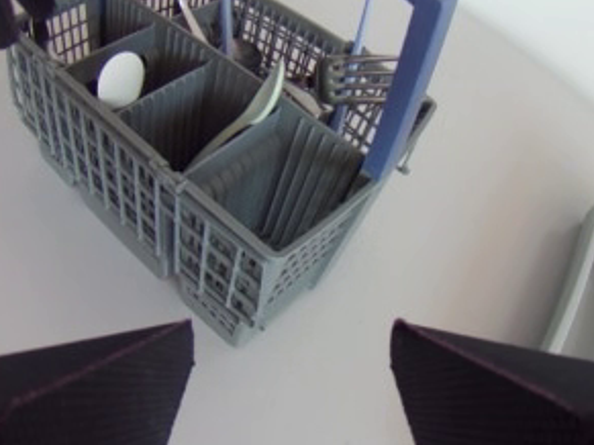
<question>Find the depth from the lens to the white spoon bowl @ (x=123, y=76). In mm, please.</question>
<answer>200</answer>
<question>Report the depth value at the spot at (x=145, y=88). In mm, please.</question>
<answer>272</answer>
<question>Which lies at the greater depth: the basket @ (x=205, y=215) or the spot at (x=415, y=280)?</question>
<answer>spot at (x=415, y=280)</answer>
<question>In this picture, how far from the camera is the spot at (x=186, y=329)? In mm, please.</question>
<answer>111</answer>
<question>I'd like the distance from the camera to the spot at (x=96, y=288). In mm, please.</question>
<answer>268</answer>
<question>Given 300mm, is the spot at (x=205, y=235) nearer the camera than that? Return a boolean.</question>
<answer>true</answer>
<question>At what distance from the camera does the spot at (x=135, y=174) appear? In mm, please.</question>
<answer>201</answer>
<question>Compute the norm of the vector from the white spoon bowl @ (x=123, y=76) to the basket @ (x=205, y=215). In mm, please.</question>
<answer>82</answer>
